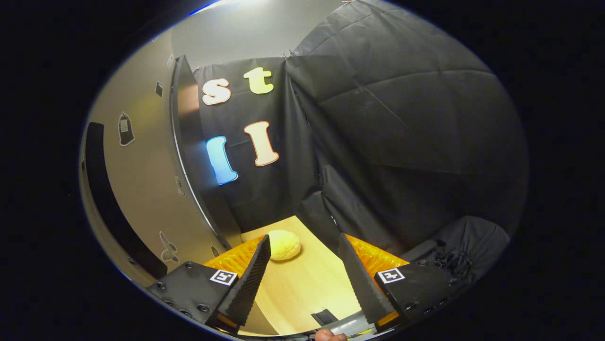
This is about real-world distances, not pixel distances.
Point x=416, y=217 and point x=282, y=232 sit about 58.5 cm from each other.
The camera sees point x=331, y=197 at a depth of 93.5 cm.
In this image, the depth of point x=388, y=98 is roughly 38.0 cm.
The distance between the lens and point x=282, y=232 is 65.1 cm.
The z-distance from the camera to point x=283, y=206 is 101.0 cm.
As the crow flies, point x=283, y=206 to point x=245, y=217 is 27.7 cm.
